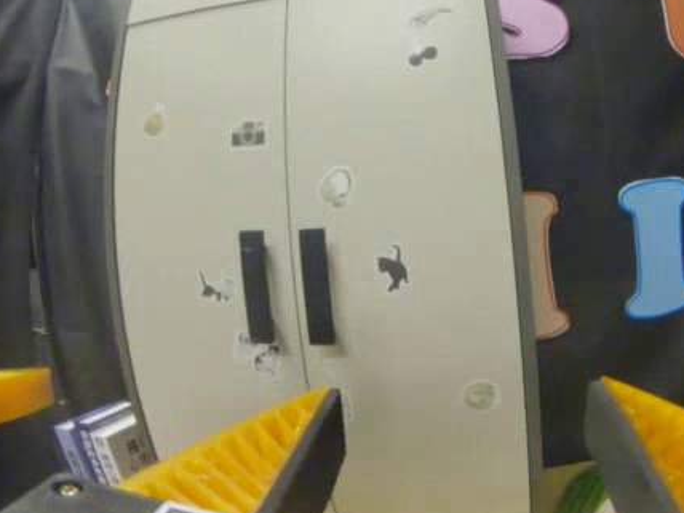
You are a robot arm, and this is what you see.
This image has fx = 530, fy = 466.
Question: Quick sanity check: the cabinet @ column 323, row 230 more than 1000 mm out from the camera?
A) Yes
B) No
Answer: B)

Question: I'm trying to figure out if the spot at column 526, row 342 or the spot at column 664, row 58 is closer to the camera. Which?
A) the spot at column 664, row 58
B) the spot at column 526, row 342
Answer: B)

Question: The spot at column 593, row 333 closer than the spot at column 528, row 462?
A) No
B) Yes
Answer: A)

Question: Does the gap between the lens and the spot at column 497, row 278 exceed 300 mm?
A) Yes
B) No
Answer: A)

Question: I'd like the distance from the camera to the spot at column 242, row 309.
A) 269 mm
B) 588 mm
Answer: B)

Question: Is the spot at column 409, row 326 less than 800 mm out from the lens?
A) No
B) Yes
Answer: B)

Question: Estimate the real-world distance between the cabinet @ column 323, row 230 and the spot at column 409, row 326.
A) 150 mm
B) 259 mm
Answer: A)

